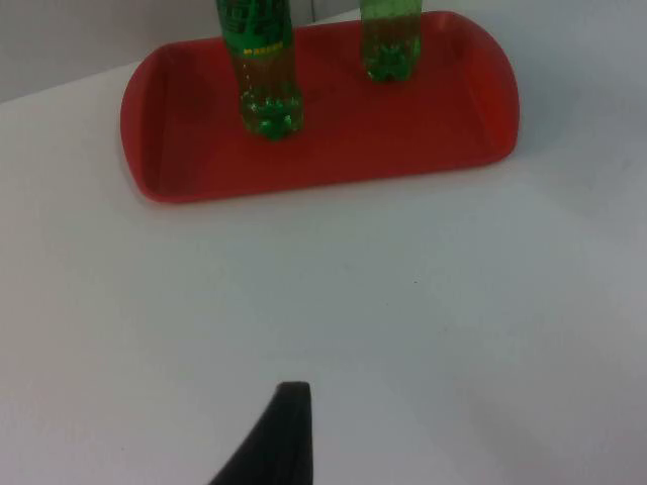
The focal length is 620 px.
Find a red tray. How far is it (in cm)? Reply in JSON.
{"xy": [450, 118], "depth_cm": 61.7}
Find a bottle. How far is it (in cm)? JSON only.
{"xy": [257, 25], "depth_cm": 51.4}
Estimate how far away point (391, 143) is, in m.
0.600
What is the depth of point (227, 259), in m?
0.524
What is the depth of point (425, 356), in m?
0.452
